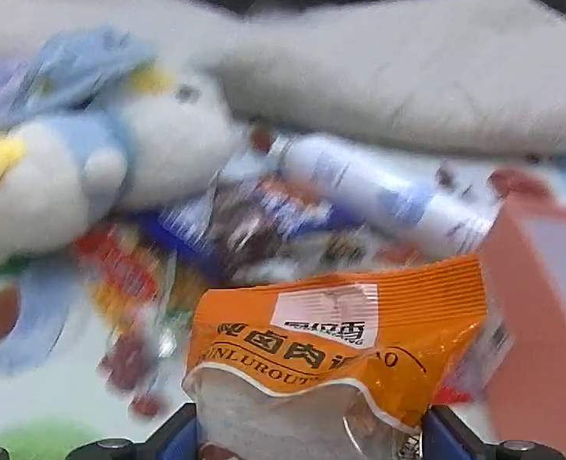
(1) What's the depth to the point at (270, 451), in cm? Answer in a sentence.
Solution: The range from the camera to the point at (270, 451) is 12.6 cm.
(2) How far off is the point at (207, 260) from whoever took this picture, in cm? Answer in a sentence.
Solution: The range from the camera to the point at (207, 260) is 40.8 cm.
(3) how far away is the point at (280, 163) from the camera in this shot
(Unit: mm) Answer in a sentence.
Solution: Relative to the camera, the point at (280, 163) sits at a depth of 536 mm.
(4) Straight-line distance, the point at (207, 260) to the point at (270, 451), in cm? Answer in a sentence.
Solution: In the real scene, the point at (207, 260) and the point at (270, 451) are separated by 28.7 cm, point to point.
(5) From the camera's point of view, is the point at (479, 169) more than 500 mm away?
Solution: Yes
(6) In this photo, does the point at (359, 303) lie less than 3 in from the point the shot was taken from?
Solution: No
